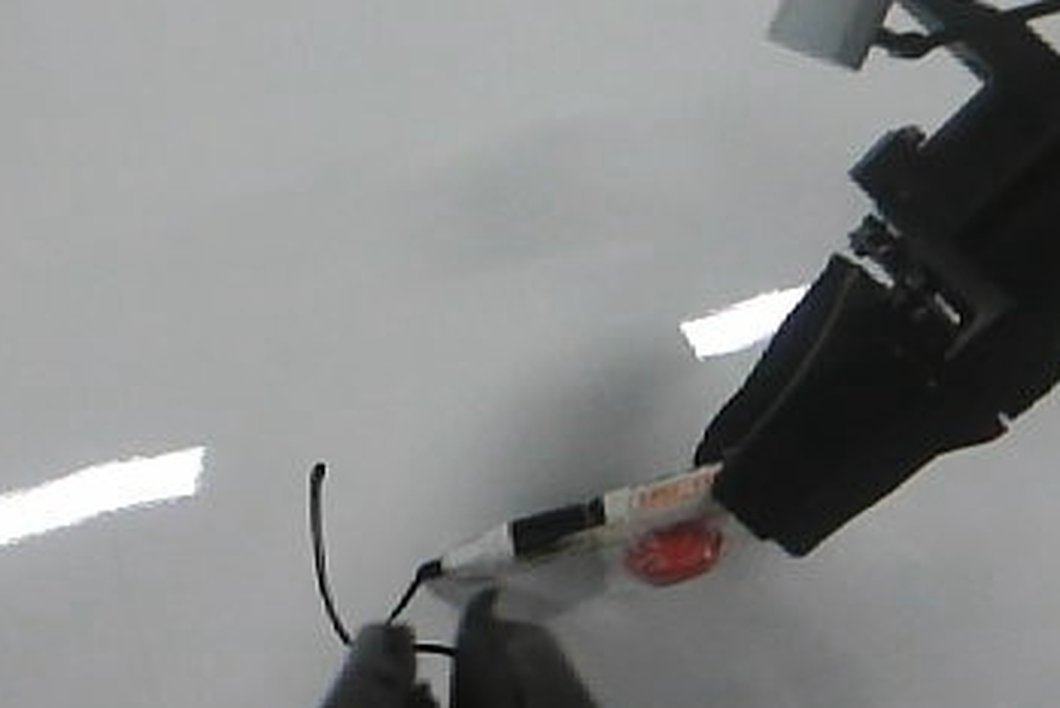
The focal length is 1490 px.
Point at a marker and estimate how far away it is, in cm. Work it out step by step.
Pixel: (630, 512)
Edge pixels: (423, 566), (712, 492)
Size in pixels = sqrt((712 - 423)^2 + (566 - 492)^2) = 298 px
Physical size: about 8.8 cm
Distance from the camera = focal length * physical size / size in pixels = 1490 * 8.8 / 298 = 44.0 cm
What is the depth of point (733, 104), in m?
0.530
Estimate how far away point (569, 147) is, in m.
0.495
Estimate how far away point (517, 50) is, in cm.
49.2
